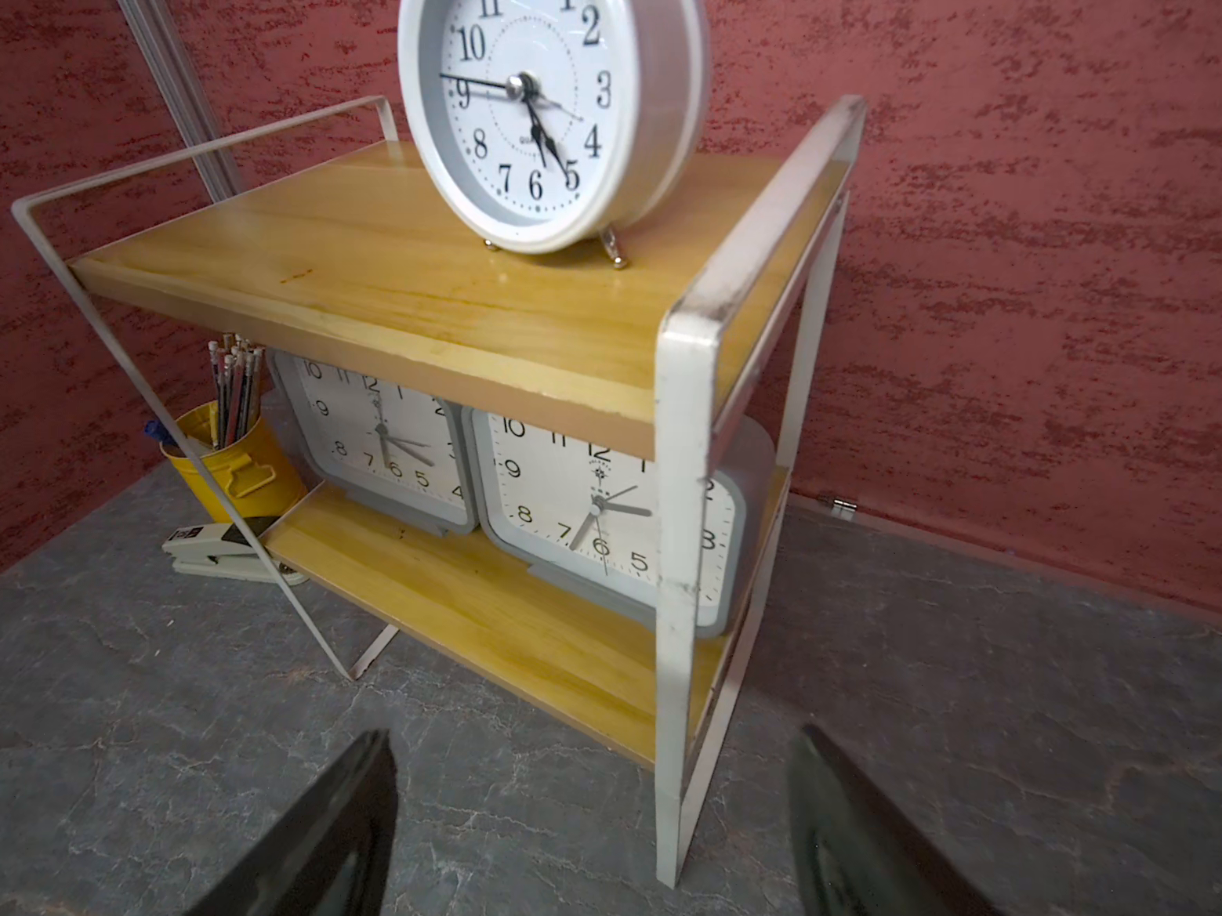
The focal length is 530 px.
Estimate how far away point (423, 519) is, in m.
0.338
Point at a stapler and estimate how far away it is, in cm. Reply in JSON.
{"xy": [208, 550], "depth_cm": 51.8}
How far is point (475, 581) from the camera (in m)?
0.308
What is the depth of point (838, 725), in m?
0.389
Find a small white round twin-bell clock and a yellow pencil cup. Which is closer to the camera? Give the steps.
Small white round twin-bell clock: pixel (553, 92), depth ≈ 15.0 cm
Yellow pencil cup: pixel (250, 465), depth ≈ 51.4 cm
Depths: 15.0 < 51.4
Answer: small white round twin-bell clock
